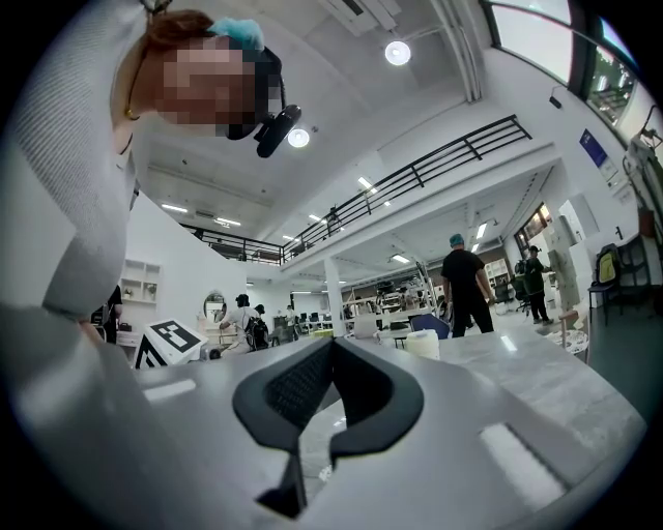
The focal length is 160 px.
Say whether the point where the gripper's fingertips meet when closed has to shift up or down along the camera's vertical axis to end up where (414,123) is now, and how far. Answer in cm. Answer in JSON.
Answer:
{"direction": "up", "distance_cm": 346.6}

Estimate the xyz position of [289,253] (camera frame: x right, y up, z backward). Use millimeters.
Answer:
(-1740, 273, -5808)

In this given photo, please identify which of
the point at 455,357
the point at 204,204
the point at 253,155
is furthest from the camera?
the point at 204,204

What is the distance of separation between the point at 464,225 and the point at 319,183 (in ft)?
15.158

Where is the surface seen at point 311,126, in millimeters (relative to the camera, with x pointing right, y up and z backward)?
(-679, 3771, -3604)

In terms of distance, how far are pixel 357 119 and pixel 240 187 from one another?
4832 mm

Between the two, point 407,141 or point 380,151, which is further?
point 380,151

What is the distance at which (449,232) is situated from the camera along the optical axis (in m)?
3.992

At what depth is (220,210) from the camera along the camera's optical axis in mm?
6098

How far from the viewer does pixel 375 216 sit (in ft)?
10.223

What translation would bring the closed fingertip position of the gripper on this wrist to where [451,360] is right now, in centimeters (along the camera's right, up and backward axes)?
(47.3, -35.3, -37.4)

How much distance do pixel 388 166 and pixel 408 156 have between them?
1.802ft

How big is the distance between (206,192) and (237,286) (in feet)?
16.307

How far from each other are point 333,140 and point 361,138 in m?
0.886

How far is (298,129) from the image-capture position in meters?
3.051

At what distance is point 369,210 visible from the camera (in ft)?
11.503

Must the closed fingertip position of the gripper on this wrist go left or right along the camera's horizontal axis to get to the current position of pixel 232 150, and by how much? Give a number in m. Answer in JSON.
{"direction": "left", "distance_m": 3.271}

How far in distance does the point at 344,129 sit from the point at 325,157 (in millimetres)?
1052

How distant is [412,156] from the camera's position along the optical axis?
3.036 m

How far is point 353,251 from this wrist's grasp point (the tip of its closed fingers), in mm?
3901

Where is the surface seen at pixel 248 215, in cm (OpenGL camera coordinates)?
(-421.2, 215.0, -684.8)

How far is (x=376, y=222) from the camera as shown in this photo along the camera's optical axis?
3129 mm

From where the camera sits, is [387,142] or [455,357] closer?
[455,357]

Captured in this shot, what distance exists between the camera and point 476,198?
6.955ft

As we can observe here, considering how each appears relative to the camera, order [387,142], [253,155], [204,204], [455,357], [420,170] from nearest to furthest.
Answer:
[455,357] → [420,170] → [387,142] → [253,155] → [204,204]

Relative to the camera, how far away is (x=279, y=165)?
471.7 cm

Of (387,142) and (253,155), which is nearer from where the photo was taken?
(387,142)
